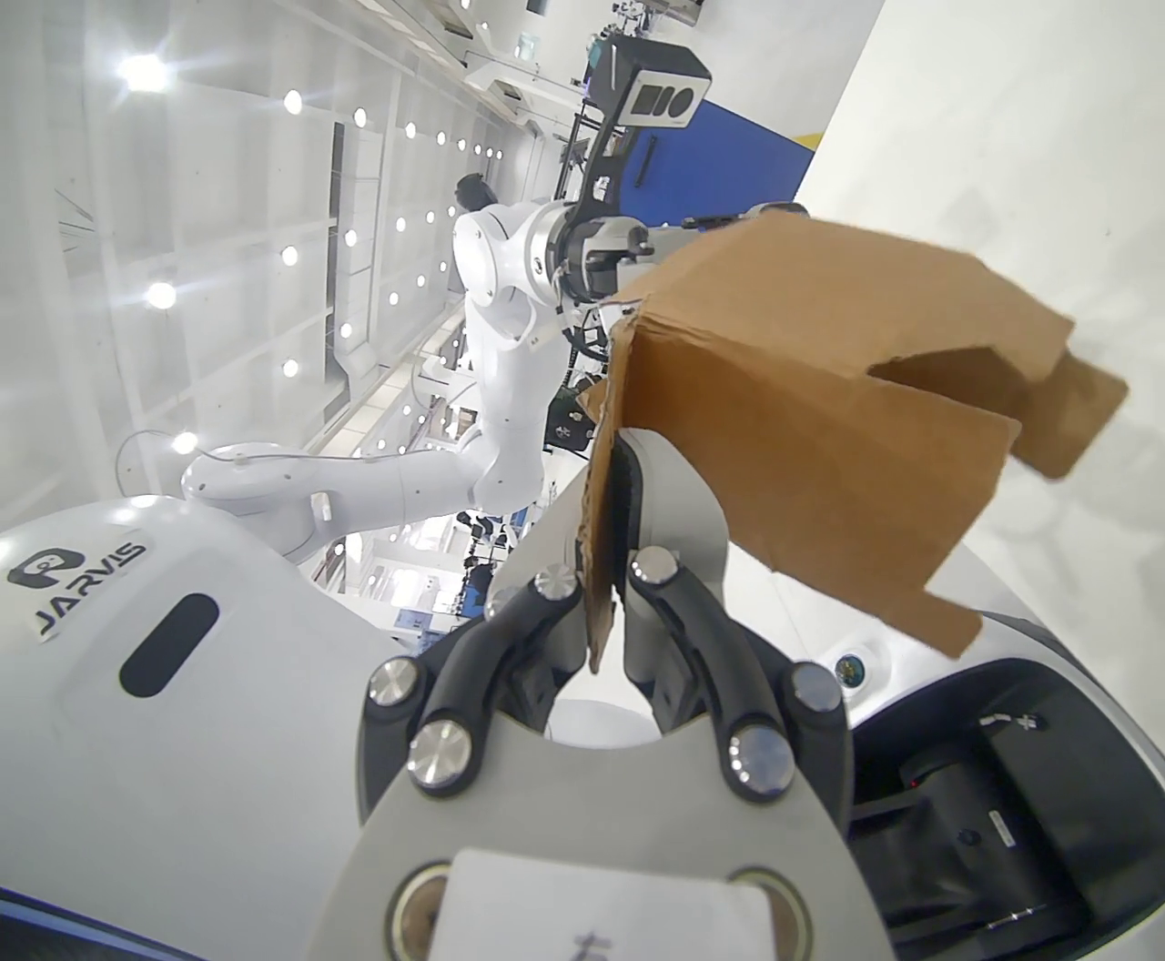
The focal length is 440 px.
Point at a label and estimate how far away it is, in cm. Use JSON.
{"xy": [503, 909], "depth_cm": 4.4}
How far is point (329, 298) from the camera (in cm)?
557.3
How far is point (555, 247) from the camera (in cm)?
30.7
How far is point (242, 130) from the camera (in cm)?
371.3
